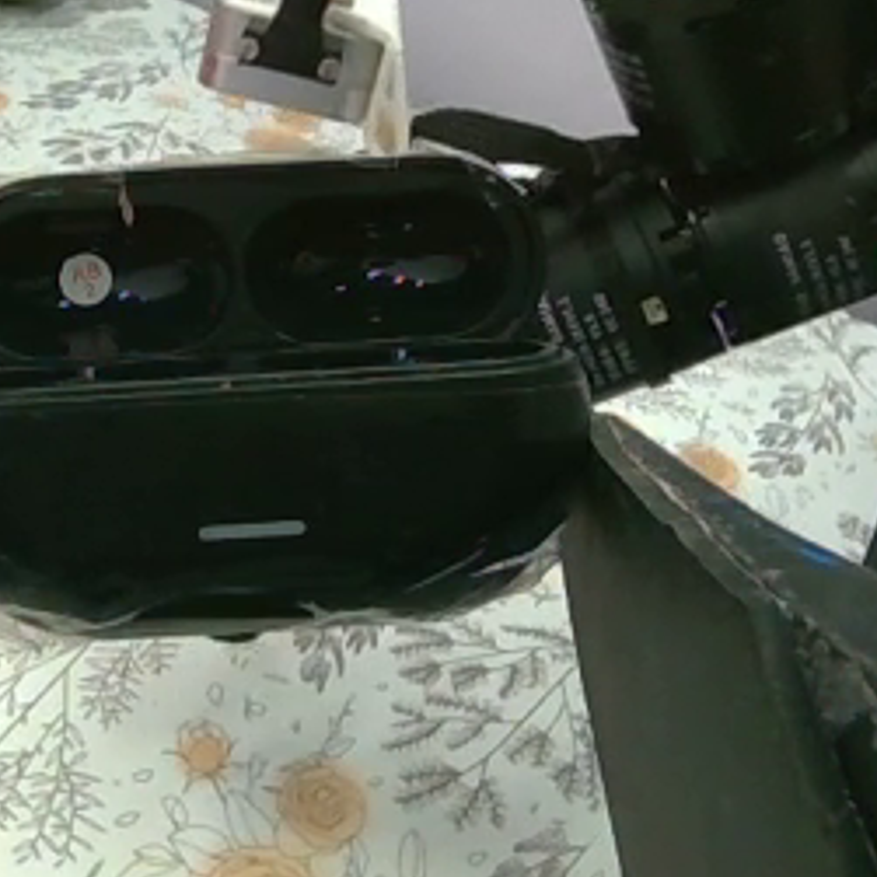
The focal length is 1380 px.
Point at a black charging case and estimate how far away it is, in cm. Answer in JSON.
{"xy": [267, 400], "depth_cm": 12.6}
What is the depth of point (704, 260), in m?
0.31
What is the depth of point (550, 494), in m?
0.13
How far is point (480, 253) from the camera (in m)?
0.15
